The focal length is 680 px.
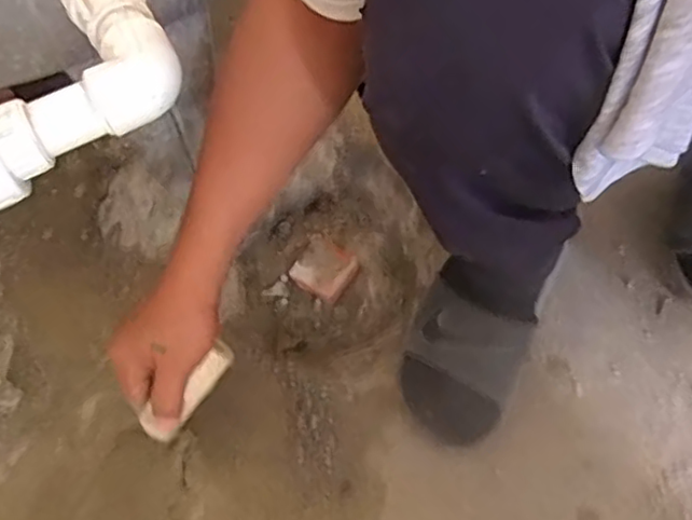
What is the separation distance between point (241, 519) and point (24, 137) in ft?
1.19

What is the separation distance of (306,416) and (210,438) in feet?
0.29

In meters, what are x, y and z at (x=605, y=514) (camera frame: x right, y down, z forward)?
(0.215, 0.211, 0.564)

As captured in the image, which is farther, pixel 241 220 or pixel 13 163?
pixel 241 220

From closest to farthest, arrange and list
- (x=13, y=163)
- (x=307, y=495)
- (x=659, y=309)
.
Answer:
(x=13, y=163)
(x=307, y=495)
(x=659, y=309)

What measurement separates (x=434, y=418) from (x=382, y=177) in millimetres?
288

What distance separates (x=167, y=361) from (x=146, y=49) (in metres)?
0.23

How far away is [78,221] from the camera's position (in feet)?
2.43

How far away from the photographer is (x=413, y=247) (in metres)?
0.74

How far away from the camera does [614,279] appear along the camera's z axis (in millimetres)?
674

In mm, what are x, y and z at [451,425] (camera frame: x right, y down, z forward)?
(91, 144, 589)

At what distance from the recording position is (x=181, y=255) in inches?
19.76

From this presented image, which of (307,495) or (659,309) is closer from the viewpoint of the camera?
(307,495)

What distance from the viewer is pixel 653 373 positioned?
24.38 inches

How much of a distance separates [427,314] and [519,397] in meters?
0.12

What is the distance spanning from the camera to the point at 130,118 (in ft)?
1.31

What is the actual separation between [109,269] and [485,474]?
421mm

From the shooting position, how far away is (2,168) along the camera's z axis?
380 mm

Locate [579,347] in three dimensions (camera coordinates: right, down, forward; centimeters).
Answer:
(22.1, 8.3, 64.3)

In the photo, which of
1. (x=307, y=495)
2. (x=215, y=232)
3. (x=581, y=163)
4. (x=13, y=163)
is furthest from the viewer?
(x=307, y=495)

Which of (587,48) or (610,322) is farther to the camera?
(610,322)

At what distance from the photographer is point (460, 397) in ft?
1.96

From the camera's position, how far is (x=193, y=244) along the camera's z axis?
50.0 centimetres
